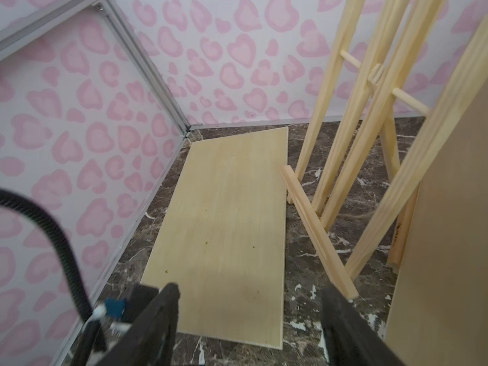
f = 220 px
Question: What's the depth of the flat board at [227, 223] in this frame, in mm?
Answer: 476 millimeters

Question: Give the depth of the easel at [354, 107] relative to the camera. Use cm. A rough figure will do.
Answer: 24 centimeters

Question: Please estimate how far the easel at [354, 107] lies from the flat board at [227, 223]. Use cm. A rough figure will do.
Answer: 33 centimeters

